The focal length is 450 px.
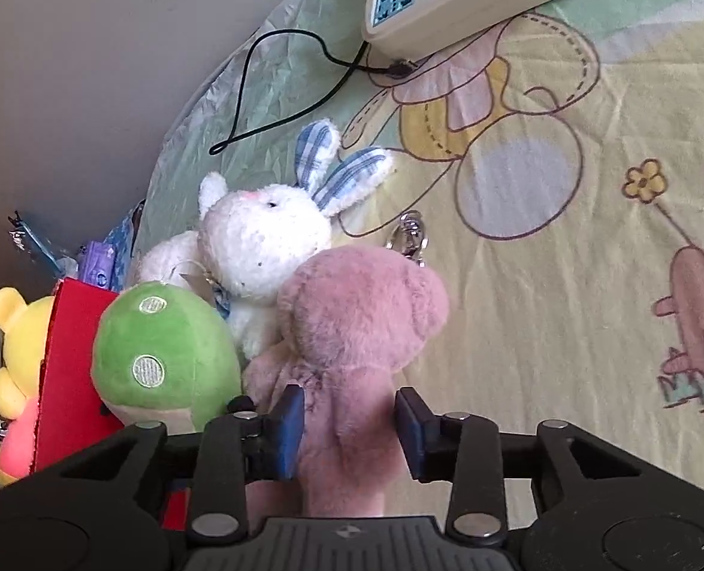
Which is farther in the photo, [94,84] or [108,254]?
[108,254]

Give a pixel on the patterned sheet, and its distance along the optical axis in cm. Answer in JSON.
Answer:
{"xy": [620, 257], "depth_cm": 13.5}

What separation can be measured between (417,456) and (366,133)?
0.702 ft

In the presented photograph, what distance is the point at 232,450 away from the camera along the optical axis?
7.8 cm

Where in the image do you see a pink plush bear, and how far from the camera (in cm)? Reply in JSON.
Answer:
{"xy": [350, 329], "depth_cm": 14.1}

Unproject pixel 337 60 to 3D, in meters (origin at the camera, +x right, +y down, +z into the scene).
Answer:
(-0.011, -0.171, 0.309)

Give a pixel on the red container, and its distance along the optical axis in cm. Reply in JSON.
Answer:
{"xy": [69, 377], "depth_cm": 27.6}

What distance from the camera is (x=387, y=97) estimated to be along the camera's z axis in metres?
0.262

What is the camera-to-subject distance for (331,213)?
0.795ft

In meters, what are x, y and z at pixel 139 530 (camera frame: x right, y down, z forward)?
(-0.031, 0.035, 0.052)

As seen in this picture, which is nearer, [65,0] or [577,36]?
[577,36]

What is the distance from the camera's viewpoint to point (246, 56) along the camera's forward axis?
485 mm

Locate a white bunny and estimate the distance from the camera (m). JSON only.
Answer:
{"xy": [260, 251], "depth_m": 0.214}

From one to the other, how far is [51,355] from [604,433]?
1.099 ft

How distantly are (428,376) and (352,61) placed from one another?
242mm

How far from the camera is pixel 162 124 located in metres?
0.674

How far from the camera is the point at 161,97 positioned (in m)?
0.615

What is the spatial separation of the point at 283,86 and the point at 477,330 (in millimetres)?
317

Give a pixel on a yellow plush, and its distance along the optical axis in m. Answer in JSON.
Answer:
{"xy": [15, 371], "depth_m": 0.263}

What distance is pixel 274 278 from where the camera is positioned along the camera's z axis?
0.215m

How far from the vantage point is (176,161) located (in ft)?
1.917
